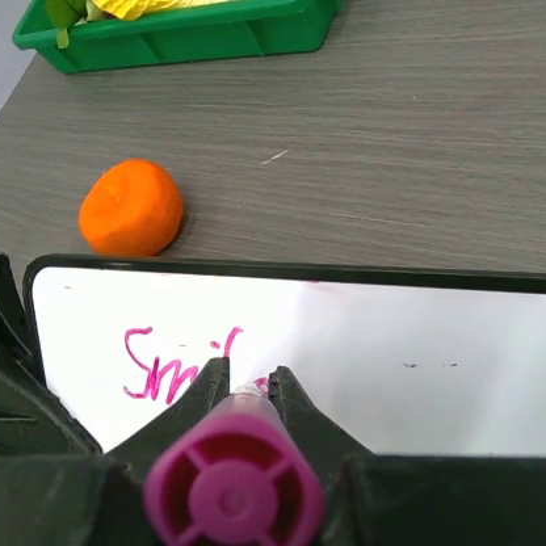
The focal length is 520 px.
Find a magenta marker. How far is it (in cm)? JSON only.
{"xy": [234, 492], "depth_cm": 4.8}
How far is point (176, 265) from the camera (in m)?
0.20
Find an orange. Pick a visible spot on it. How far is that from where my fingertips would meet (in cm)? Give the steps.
Where the fingertips would meet: at (248, 376), depth ≈ 14.9 cm
Orange: at (131, 210), depth ≈ 37.8 cm
Ahead = object depth − fingertip depth = 37.8 − 14.9 = 22.9 cm
Right of the fingertips ≈ -9.0 cm
Down from the fingertips ≈ -9.4 cm
Distance = √(ahead² + right² + down²) = √(22.9² + (-9.0)² + (-9.4)²) = 26.3 cm
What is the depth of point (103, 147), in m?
0.51
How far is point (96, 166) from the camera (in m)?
0.50
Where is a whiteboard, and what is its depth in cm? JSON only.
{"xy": [420, 370], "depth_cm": 17.0}
